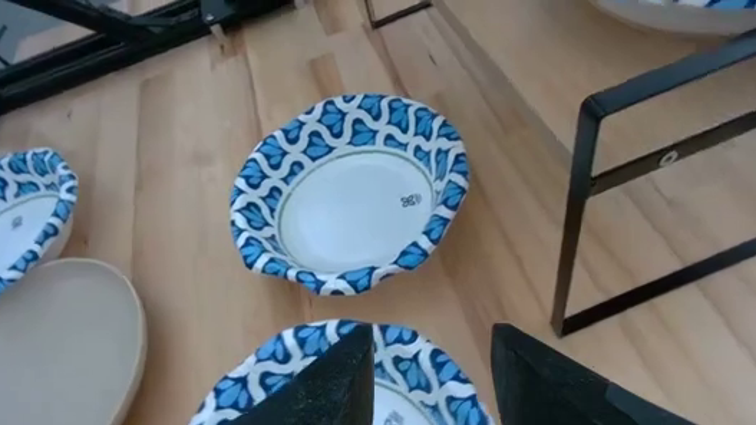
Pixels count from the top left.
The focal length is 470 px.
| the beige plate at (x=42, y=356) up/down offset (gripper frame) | Down by 14.2 cm. |
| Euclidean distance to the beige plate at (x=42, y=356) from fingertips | 39.0 cm. |
